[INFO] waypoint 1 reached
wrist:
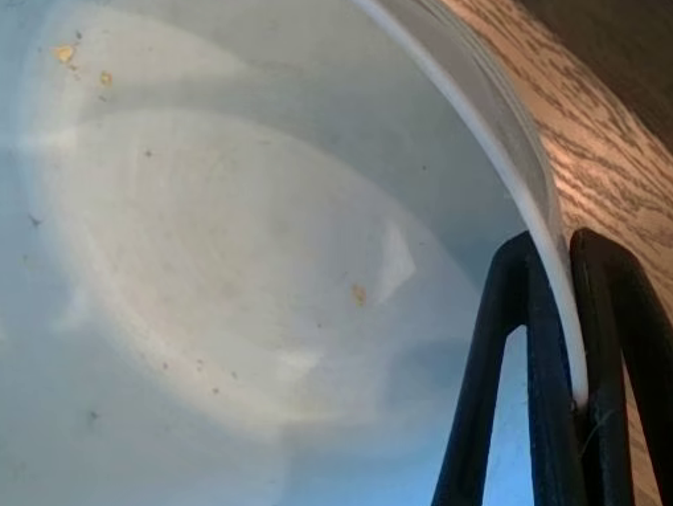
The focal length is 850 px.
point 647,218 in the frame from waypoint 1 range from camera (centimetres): 63.0
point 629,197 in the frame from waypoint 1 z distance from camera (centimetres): 63.0
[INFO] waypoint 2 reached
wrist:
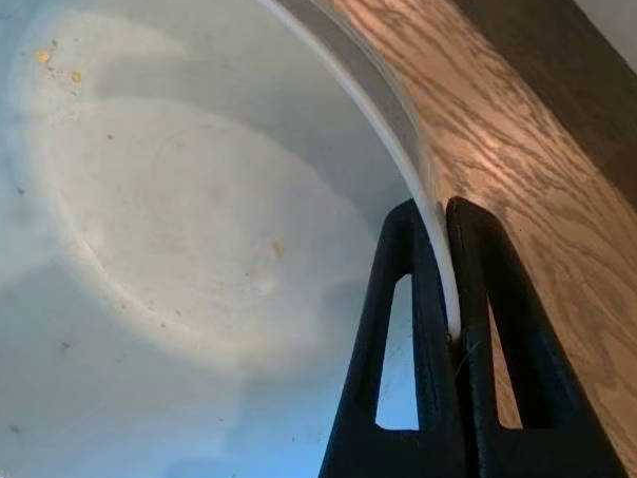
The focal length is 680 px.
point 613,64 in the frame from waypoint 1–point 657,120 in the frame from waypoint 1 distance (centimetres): 5.5
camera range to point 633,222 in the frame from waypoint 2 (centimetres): 63.4
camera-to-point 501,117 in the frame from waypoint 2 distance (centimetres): 63.2
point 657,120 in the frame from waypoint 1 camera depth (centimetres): 62.5
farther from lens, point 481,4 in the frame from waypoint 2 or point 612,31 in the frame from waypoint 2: point 481,4 in the frame from waypoint 2
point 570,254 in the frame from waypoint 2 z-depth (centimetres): 64.1
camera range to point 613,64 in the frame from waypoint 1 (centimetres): 62.6
